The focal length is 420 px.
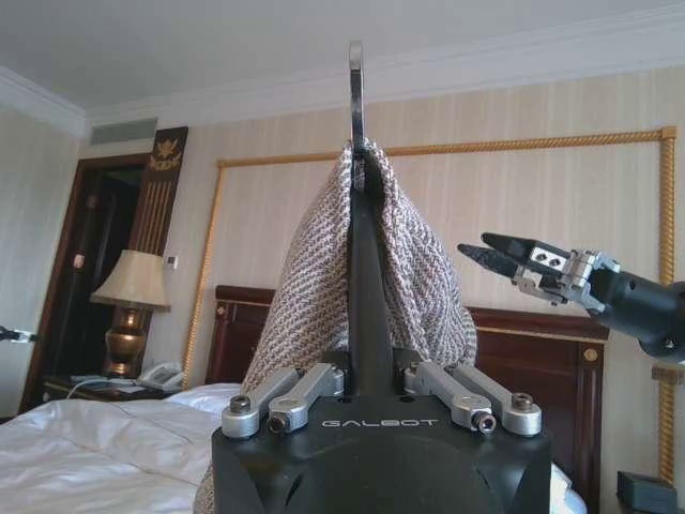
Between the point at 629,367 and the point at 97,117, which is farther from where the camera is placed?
the point at 97,117

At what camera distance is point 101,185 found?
11.479 feet

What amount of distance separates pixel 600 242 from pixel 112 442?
1921mm

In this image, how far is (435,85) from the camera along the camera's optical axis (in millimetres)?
2197

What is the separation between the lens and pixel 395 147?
221.8 cm

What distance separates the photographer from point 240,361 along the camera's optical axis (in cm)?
230.9

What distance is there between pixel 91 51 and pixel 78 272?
1693 millimetres

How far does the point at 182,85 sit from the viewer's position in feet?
9.364

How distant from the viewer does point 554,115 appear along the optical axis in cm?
191.8

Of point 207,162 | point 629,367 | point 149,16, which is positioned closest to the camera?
point 629,367

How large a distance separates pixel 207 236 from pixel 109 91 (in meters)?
1.444

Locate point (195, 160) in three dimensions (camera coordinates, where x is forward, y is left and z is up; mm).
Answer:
(2843, 1009, 695)

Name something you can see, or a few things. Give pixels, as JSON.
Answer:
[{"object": "hanger", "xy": [359, 278]}]

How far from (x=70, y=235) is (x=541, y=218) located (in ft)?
11.097

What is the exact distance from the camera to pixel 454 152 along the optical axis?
208.0cm

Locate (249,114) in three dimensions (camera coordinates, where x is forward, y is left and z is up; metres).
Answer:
(2.708, 0.609, 0.959)

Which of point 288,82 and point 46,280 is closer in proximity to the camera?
point 288,82

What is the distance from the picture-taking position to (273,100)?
2.636m
